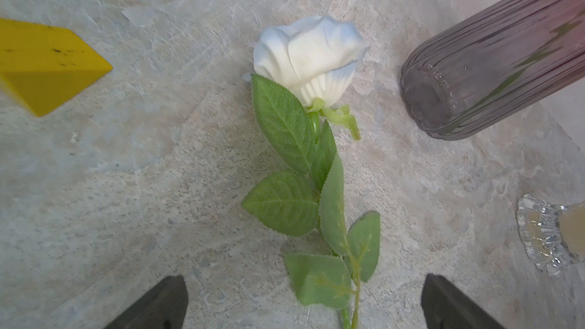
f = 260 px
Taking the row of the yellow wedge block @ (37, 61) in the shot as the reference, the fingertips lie below it.
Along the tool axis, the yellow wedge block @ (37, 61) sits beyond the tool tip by 4.3 centimeters.
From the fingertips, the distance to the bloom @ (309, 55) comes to 10.8 centimeters.
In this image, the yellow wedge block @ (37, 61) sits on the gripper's left.
